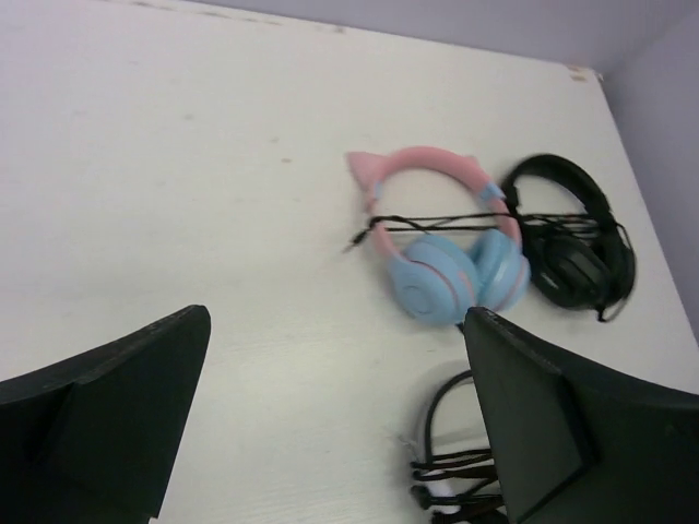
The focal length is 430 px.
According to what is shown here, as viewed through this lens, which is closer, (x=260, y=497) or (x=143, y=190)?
(x=260, y=497)

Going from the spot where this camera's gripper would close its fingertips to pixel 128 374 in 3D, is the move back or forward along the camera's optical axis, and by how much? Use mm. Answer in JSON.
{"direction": "back", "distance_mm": 52}

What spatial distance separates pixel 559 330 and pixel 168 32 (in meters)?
0.553

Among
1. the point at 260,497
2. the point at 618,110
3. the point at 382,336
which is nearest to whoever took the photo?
the point at 260,497

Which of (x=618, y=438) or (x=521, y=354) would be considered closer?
(x=618, y=438)

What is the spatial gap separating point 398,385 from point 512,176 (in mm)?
285

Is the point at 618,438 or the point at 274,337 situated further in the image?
the point at 274,337

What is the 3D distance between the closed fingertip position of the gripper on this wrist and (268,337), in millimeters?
254

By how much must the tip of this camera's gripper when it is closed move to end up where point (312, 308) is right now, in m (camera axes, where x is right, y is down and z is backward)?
(-0.032, 0.023, -0.262)

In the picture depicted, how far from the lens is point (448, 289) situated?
1.254 ft

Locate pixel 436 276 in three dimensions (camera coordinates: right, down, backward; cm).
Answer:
(7.5, 0.8, -38.2)

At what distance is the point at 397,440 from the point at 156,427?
0.322 metres

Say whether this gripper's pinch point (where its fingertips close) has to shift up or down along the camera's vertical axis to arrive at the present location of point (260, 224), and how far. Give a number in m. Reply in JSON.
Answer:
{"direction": "up", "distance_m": 0.059}

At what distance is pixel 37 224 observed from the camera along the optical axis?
0.358m

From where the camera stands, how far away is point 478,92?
0.582 m

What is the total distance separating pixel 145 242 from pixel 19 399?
0.338m

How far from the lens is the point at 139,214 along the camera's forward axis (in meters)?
0.388

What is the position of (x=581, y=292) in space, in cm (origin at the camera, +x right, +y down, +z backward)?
(24.4, 2.6, -45.2)

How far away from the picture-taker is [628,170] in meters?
0.632

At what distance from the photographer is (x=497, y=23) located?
0.575m

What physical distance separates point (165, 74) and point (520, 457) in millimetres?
482

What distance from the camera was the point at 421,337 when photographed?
0.436 metres

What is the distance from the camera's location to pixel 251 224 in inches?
16.50

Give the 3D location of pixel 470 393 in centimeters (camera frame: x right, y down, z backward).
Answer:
(12.0, 12.8, -43.3)

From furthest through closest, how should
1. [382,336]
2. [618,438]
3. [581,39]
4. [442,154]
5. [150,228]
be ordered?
[581,39] → [442,154] → [382,336] → [150,228] → [618,438]

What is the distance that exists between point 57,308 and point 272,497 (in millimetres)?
234

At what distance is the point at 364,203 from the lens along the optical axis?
18.40 inches
